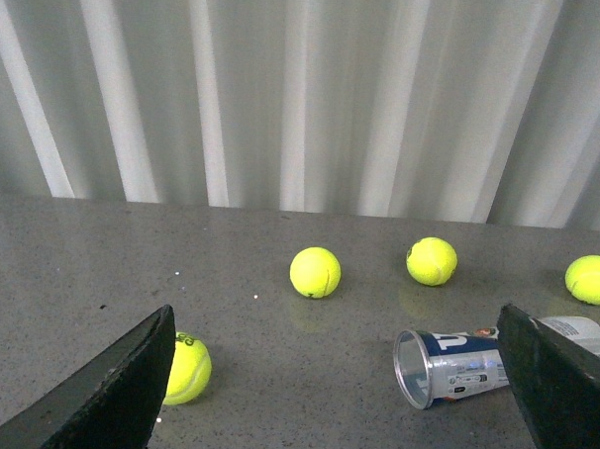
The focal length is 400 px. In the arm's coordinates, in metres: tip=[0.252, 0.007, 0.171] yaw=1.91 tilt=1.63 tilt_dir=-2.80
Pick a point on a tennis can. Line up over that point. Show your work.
Tennis can: at (459, 361)
Where the gripper would land: below the picture
Error right in the picture ≈ 0.149 m
Error up in the picture ≈ 0.197 m
Picture right, in the arm's axes = (cos(yaw), sin(yaw)) = (cos(1.91), sin(1.91)) = (-0.333, 0.943)
Picture up, in the arm's axes = (-sin(yaw), cos(yaw)) = (-0.943, -0.333)
Move = error right * picture right + error up * picture up = 0.149 * (-0.333, 0.943) + 0.197 * (-0.943, -0.333) = (-0.235, 0.075) m
Goal = tip + move = (0.252, 0.007) + (-0.235, 0.075) = (0.017, 0.082) m
Length of the move = sqrt((-0.235)^2 + 0.075^2) = 0.247 m
Already lined up (within 0.02 m)? 0.247 >= 0.02, so no
